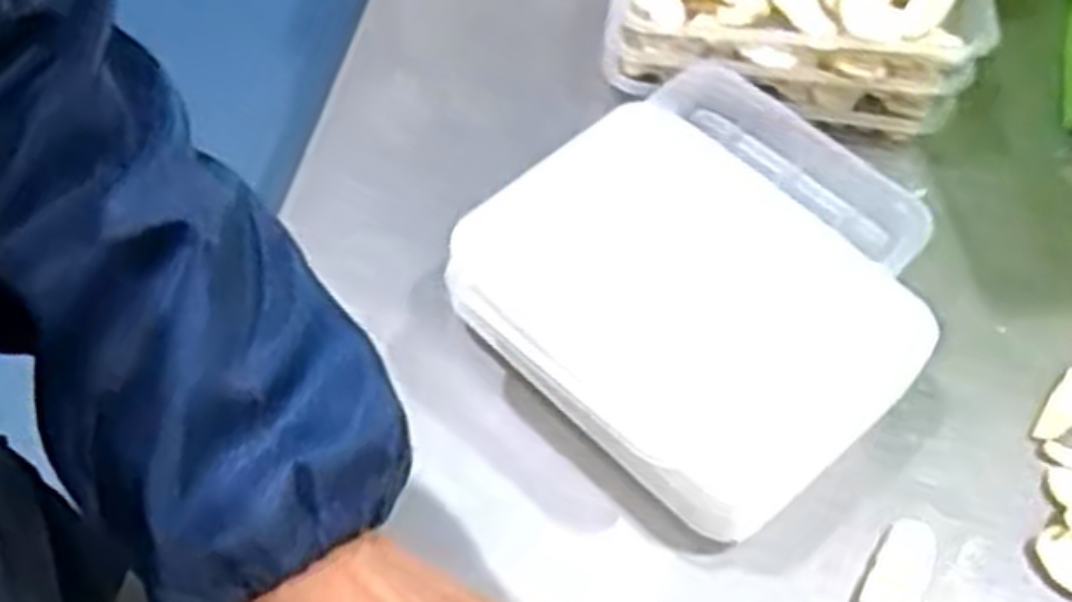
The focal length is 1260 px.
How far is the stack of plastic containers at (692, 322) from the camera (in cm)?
57.0
